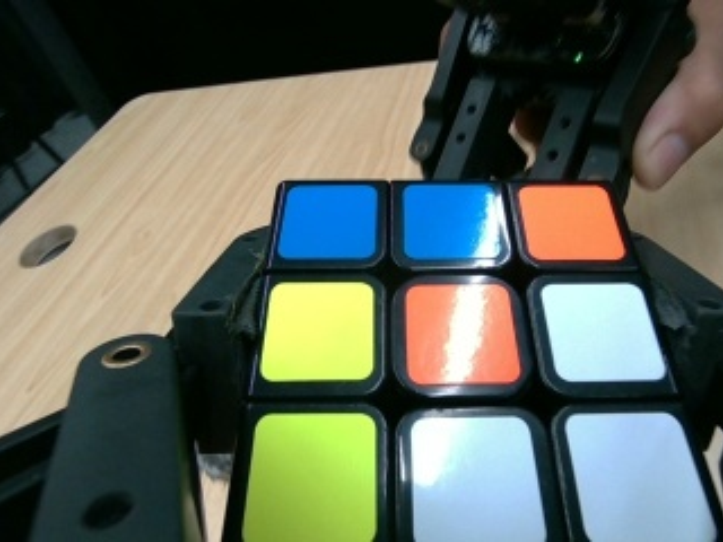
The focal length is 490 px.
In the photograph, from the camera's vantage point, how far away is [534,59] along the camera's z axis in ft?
0.472

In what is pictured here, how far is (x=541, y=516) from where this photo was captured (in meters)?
0.059

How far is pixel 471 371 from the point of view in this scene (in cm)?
7.0

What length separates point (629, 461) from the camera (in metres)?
0.061

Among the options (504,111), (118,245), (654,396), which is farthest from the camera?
(118,245)

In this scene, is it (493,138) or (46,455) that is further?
(493,138)

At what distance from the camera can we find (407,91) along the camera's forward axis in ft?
1.460

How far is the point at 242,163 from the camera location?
0.434m

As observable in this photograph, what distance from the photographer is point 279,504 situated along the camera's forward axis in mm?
63

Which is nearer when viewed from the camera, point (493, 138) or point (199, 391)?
point (199, 391)

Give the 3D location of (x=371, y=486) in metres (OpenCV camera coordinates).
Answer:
(0.001, 0.028, 0.062)

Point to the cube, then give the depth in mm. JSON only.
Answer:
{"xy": [455, 339], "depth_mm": 73}

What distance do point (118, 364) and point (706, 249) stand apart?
28.2cm

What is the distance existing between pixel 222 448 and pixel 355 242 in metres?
0.040

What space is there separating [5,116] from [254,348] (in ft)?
6.461

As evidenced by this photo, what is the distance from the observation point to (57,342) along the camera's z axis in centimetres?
34.1

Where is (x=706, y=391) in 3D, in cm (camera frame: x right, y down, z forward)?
(5.4, 1.9, 7.2)
